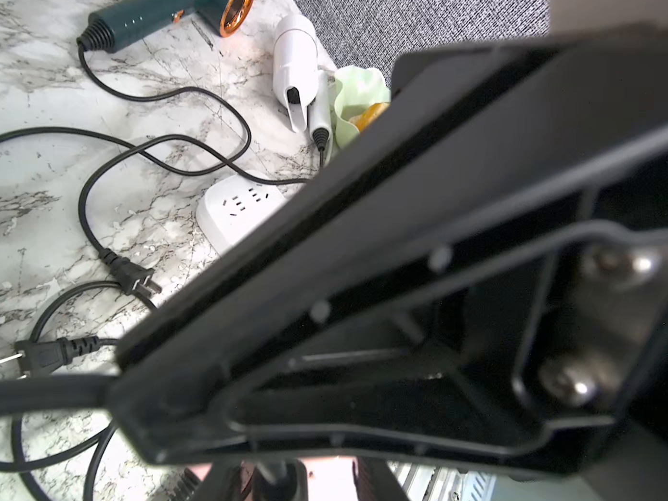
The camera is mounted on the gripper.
Moving from the black plug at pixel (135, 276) to the white power strip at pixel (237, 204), does the horizontal pixel coordinate increase?
yes
In a mirror-image copy of the picture, is the black plug farther right than the white power strip?
yes
